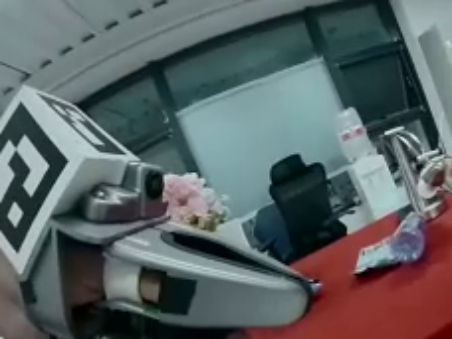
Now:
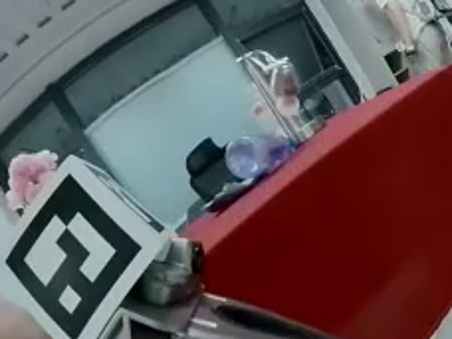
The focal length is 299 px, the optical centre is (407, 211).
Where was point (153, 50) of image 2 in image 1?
[256, 55]
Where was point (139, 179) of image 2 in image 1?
[219, 170]
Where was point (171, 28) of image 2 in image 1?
[276, 38]
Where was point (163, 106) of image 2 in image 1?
[256, 109]
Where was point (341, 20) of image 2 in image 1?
[436, 67]
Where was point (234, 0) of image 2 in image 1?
[339, 25]
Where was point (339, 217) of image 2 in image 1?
out of view
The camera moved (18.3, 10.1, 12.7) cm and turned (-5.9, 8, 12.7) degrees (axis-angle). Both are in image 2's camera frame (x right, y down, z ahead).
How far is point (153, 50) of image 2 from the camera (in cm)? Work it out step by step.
Match in image 1: (256, 55)
Lens distortion: too large to triangulate
Depth by eye ≈ 218.6 cm
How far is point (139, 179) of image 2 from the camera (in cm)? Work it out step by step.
Match in image 1: (219, 170)
Lens distortion: too large to triangulate
Depth by eye ≈ 224.6 cm
